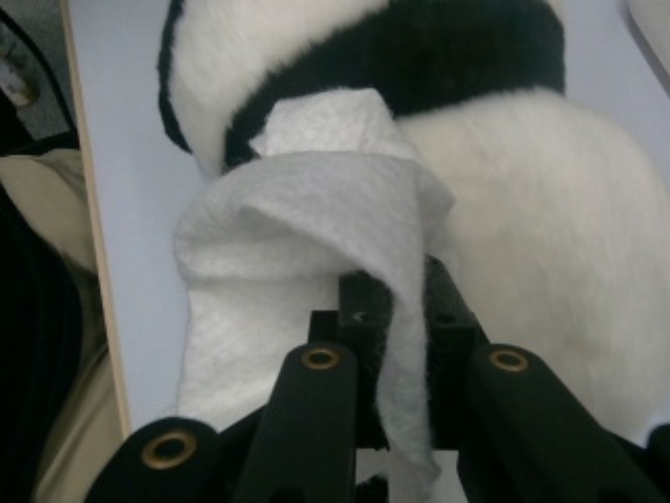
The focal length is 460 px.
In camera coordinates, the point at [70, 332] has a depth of 32 cm.
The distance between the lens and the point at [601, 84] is 25 cm.
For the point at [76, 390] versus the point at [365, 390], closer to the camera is the point at [365, 390].
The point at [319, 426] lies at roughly 6 cm from the camera.
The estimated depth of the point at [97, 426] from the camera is 31 cm.
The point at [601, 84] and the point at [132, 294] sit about 27 cm from each other.
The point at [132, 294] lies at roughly 22 cm from the camera.
